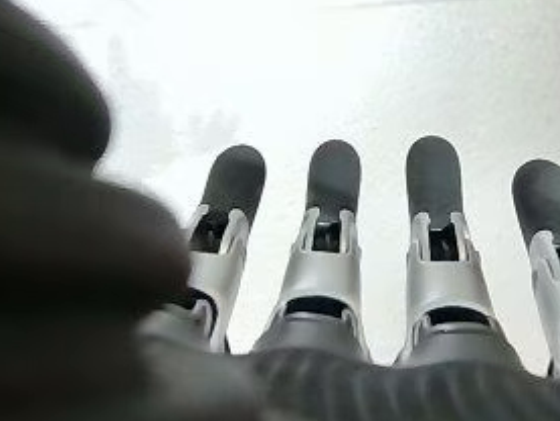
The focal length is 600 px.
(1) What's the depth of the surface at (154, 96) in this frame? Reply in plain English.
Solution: Relative to the camera, the surface at (154, 96) sits at a depth of 556 millimeters.
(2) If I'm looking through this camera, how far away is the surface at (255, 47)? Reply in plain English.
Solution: In this image, the depth of the surface at (255, 47) is roughly 546 millimeters.
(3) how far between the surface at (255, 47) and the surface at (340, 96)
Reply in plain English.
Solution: The distance from the surface at (255, 47) to the surface at (340, 96) is 93 millimeters.
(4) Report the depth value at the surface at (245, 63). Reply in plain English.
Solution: The range from the camera to the surface at (245, 63) is 551 millimeters.
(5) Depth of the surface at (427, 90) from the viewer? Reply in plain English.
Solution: The depth of the surface at (427, 90) is 577 millimeters.
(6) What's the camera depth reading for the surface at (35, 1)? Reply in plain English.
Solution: From the viewpoint of this photo, the surface at (35, 1) is 515 millimeters away.
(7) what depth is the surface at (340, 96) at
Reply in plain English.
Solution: The camera depth at the surface at (340, 96) is 571 millimeters.
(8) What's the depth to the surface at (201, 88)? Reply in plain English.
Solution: From where the picture was taken, the surface at (201, 88) is about 557 millimeters away.
